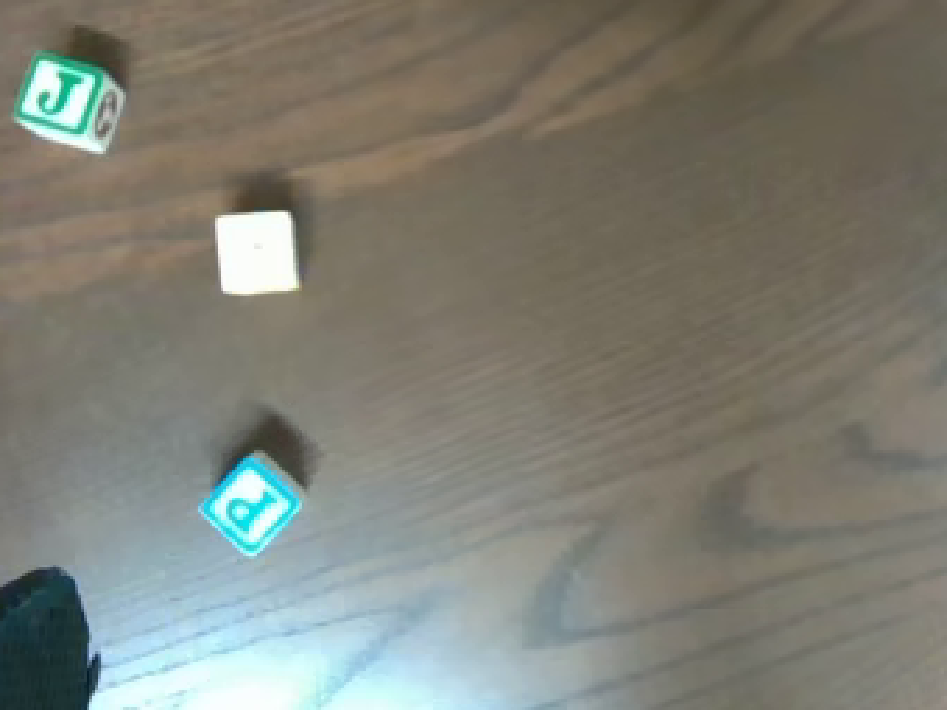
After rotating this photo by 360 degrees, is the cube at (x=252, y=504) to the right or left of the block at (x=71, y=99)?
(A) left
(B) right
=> B
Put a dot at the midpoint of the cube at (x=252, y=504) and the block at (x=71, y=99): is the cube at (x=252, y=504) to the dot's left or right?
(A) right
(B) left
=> A
